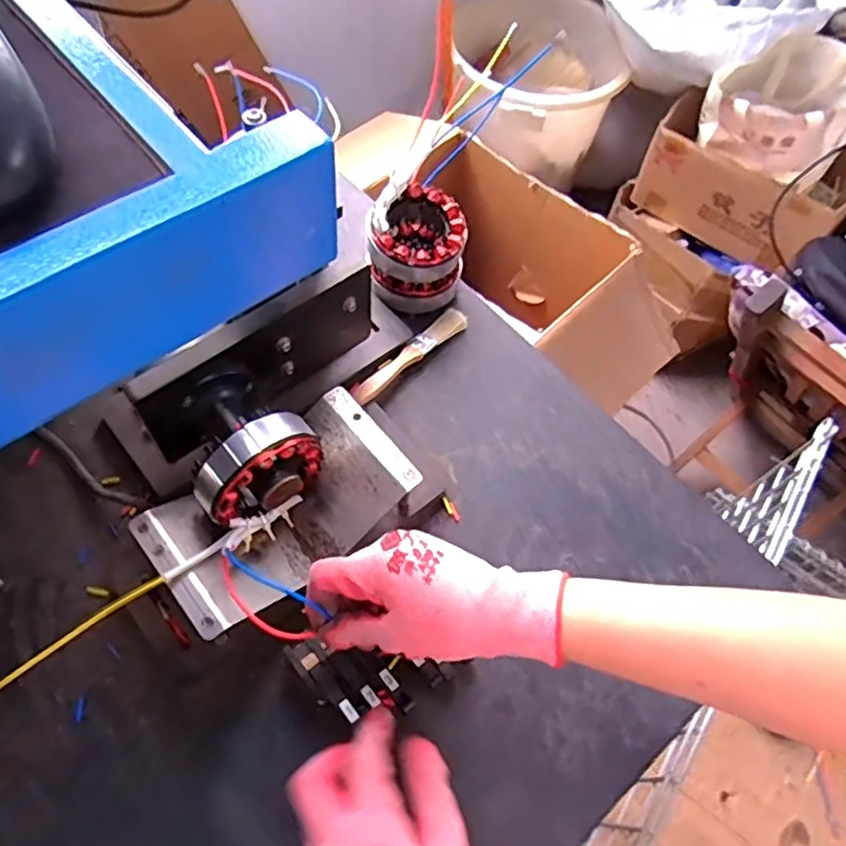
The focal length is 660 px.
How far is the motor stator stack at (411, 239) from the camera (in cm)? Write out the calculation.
Opposite edges: (414, 181), (414, 315)
Actual size across the line of sight ~ 12.4 cm
Apparent size = 315 - 181 = 134 px
Distance = focal length * actual size / apparent size = 660 * 12.4 / 134 = 61.1 cm
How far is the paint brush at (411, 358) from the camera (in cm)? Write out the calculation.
Opposite edges: (353, 399), (463, 314)
Actual size across the line of sight ~ 12.5 cm
Apparent size = sqrt((463 - 353)**2 + (399 - 314)**2) = 139 px
Distance = focal length * actual size / apparent size = 660 * 12.5 / 139 = 59.4 cm
